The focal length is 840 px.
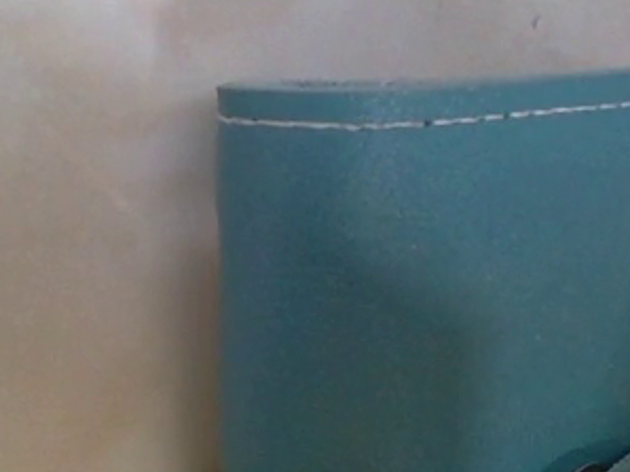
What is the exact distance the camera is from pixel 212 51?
8.2cm

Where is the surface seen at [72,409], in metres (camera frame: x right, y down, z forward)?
(-0.024, 0.017, 0.082)

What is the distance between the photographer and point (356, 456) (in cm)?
8.3

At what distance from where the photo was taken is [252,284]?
75 millimetres

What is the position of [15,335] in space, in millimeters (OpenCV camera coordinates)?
(-28, 9, 78)

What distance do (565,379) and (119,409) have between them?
0.163 feet

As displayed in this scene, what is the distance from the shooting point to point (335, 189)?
7.4cm

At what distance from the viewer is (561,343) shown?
3.66 inches

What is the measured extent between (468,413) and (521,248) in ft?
0.061

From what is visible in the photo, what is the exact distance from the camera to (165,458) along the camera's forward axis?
8.9 cm

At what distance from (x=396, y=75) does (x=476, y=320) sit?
0.029m

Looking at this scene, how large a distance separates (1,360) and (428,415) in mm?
43

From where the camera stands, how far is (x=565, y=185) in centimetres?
8.6

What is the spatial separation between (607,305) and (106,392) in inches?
2.21

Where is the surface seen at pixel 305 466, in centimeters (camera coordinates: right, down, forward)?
(-0.1, 2.2, 8.1)

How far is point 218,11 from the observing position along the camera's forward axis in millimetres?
81

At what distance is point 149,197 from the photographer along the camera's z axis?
0.082 m
